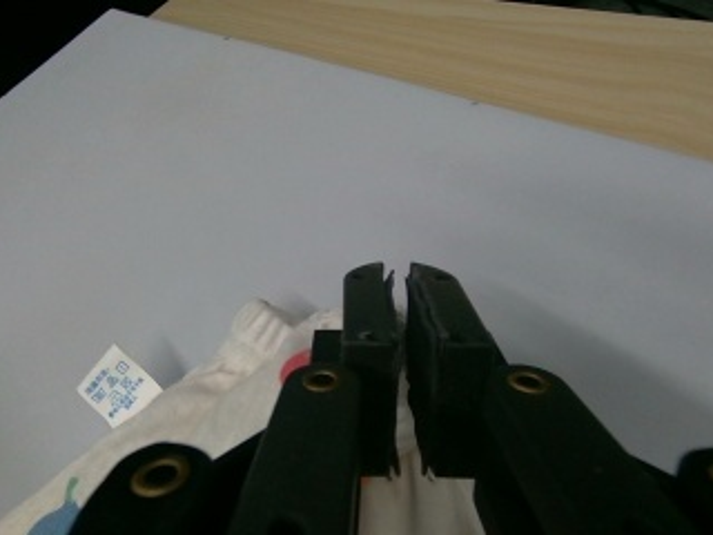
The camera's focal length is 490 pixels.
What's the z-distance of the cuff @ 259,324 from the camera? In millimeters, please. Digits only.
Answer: 135
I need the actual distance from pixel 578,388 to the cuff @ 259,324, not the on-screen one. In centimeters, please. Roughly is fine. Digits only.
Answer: 9
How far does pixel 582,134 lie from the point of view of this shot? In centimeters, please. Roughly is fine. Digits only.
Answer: 18
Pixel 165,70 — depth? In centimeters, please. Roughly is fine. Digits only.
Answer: 33
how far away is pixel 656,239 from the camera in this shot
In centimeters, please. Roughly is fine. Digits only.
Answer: 15
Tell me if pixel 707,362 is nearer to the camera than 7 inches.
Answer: Yes
